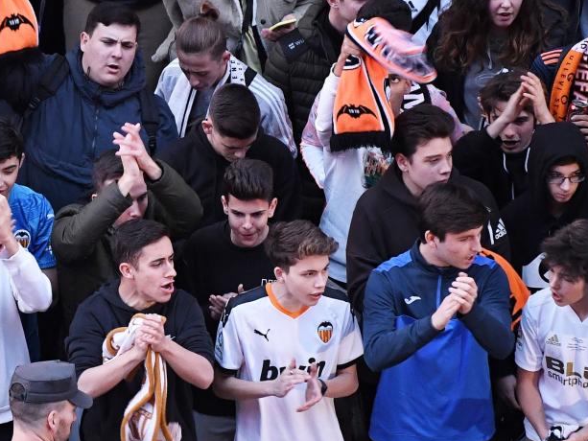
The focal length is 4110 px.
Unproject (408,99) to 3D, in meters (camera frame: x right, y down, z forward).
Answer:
(0.53, -0.57, 19.25)

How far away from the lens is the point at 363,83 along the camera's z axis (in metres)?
18.6

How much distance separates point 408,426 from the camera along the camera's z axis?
1750cm

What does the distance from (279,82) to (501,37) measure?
1.12 meters

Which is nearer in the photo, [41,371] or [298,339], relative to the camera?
[41,371]

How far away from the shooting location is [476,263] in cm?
1754

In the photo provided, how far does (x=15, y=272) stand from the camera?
55.7ft

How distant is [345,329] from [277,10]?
3.74m

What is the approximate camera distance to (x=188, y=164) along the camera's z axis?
738 inches

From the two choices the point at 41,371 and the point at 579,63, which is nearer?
the point at 41,371

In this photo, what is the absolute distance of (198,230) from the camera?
719 inches

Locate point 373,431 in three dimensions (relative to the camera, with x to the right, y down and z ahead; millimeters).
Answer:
(340, 904, 17634)

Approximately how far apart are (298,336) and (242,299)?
13.0 inches

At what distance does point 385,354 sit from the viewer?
1699cm

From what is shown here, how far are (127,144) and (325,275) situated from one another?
1144mm

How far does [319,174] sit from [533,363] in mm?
2100

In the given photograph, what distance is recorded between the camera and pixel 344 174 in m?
19.2

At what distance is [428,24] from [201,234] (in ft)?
10.2

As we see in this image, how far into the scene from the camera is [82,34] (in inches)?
774

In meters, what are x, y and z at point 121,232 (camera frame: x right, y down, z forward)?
(-0.70, 0.05, 16.64)

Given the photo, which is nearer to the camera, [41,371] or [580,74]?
[41,371]
